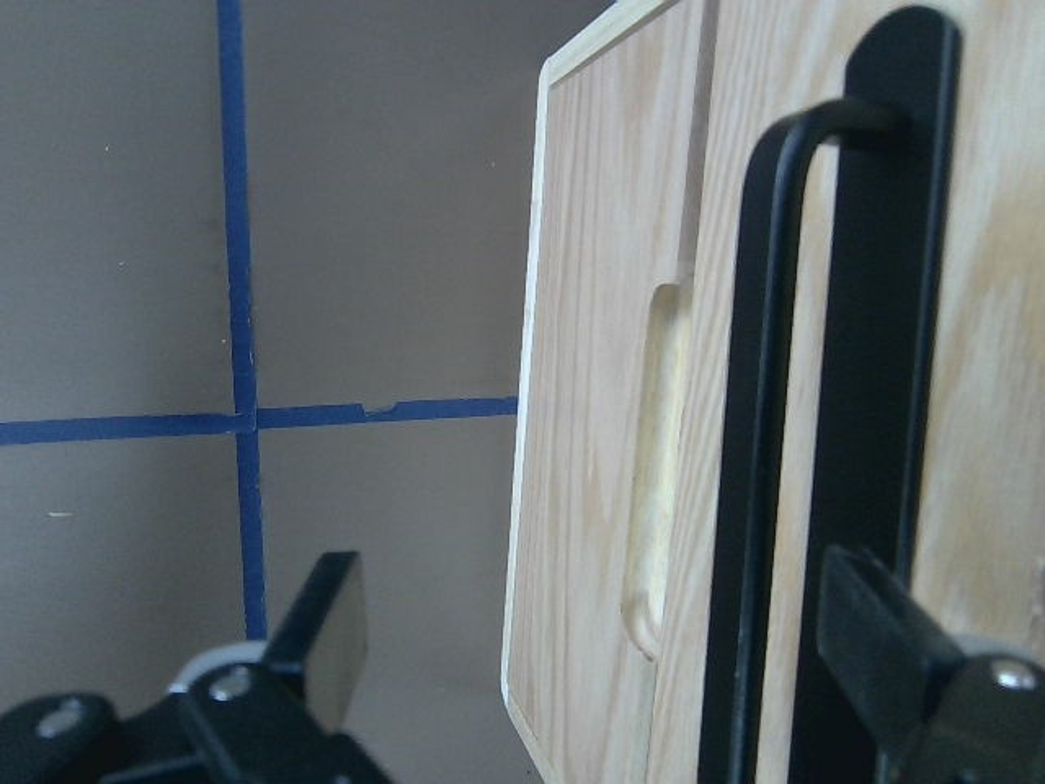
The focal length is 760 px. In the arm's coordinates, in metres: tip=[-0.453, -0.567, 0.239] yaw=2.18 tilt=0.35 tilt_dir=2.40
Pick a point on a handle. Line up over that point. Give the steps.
Handle: at (890, 123)
Spot straight below the gripper: (412, 410)
Error right in the image ≈ 0.060 m
Error up in the image ≈ 0.092 m
Image right, in the arm's axes = (cos(yaw), sin(yaw)) = (cos(2.18), sin(2.18)) = (-0.572, 0.820)
Image up, in the arm's axes = (-sin(yaw), cos(yaw)) = (-0.820, -0.572)
Move = error right * image right + error up * image up = 0.060 * (-0.572, 0.820) + 0.092 * (-0.820, -0.572) = (-0.110, -0.003) m
Goal = tip + move = (-0.453, -0.567) + (-0.110, -0.003) = (-0.563, -0.570) m
Length of the move = sqrt((-0.110)^2 + (-0.003)^2) = 0.110 m
Already lined up (within 0.02 m)? 0.110 >= 0.02, so no
